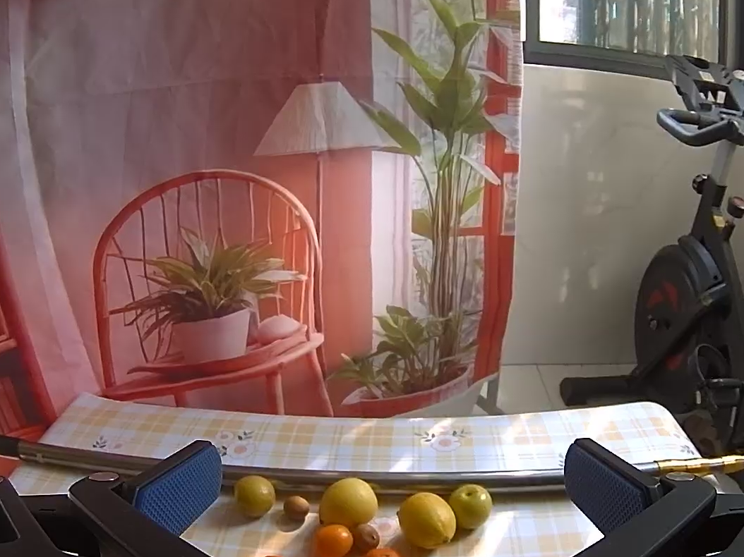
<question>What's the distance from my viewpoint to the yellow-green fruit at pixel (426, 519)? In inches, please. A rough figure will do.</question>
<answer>About 19 inches</answer>
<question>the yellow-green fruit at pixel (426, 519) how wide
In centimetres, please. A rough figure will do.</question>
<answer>About 5 centimetres</answer>
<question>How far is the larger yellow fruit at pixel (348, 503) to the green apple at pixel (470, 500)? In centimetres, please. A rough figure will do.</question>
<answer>About 12 centimetres</answer>
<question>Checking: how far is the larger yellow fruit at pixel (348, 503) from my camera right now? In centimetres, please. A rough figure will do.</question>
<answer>About 51 centimetres</answer>
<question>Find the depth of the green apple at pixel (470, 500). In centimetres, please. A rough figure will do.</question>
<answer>About 52 centimetres</answer>
